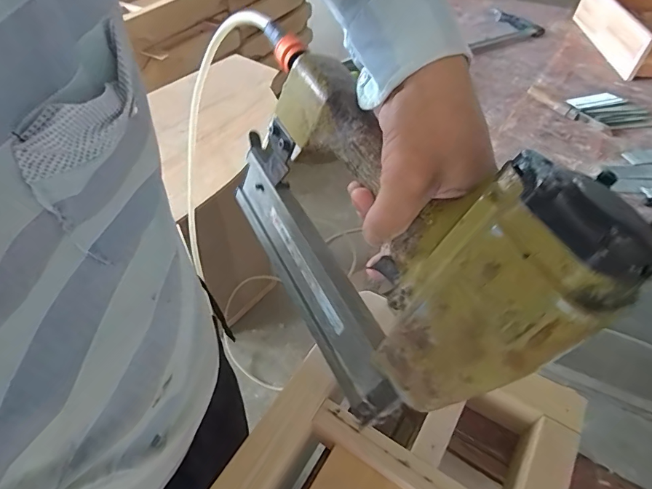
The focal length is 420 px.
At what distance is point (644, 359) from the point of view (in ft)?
4.416

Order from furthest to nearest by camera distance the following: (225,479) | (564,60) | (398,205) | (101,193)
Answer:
(564,60)
(225,479)
(398,205)
(101,193)

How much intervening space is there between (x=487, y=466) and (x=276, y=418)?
20.7 cm

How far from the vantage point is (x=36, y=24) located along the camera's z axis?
0.494 ft

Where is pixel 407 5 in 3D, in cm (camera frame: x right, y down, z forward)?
(4.7, -13.7, 23.9)

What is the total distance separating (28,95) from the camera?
0.155 metres

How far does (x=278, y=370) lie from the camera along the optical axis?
1.299 m

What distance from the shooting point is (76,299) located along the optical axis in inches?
8.43

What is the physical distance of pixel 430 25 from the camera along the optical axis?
235 mm

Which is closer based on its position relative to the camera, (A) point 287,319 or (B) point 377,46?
(B) point 377,46

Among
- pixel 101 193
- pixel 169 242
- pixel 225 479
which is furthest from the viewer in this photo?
pixel 225 479

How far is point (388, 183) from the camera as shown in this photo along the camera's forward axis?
0.238 metres

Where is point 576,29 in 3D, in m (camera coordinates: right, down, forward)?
(0.711, -0.610, 1.192)

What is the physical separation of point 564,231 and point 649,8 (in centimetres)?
147.4

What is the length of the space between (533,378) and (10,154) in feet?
1.362

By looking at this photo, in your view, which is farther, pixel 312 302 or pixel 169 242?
pixel 312 302

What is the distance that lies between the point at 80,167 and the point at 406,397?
216 millimetres

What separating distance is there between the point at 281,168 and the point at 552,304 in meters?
0.255

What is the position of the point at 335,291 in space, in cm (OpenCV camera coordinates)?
(0.8, 3.8, 33.3)

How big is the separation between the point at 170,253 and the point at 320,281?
12.8 centimetres

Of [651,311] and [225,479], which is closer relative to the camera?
[225,479]

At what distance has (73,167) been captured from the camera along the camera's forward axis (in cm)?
17.2

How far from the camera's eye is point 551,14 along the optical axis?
1237mm
